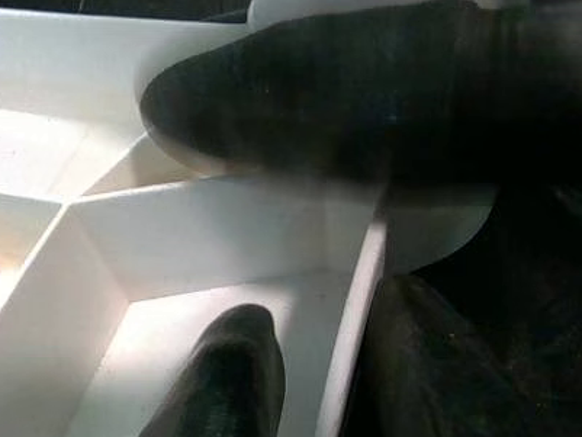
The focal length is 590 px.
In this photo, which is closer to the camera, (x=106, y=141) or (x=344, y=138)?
(x=344, y=138)

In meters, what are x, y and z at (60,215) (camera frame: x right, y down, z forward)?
(-0.049, -0.001, 0.124)

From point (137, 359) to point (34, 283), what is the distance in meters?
0.030

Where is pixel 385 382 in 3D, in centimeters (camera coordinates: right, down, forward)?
(1.3, 2.2, 7.9)

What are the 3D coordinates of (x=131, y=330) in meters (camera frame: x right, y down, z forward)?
(-0.038, 0.027, 0.139)

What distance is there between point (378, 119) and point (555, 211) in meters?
0.071

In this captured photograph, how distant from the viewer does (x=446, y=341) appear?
0.245 ft

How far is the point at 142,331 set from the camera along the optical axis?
138 millimetres

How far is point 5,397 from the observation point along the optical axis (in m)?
0.108

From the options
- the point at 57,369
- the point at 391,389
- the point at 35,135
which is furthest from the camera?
the point at 35,135

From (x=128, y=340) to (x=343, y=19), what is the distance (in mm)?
87

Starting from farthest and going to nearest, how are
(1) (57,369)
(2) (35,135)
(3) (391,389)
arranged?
(2) (35,135)
(1) (57,369)
(3) (391,389)

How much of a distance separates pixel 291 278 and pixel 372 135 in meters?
0.052

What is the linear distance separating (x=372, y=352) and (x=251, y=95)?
45 millimetres

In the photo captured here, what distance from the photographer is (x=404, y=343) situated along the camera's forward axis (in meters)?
0.077

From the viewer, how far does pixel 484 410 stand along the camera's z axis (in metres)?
0.064

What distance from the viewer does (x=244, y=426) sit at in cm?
6.4

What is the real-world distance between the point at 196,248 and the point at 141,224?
1.3 centimetres

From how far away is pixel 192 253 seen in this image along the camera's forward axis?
0.439 ft

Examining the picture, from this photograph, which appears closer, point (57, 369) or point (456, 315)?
point (456, 315)

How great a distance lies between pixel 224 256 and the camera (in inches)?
5.27

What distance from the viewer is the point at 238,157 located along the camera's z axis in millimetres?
105
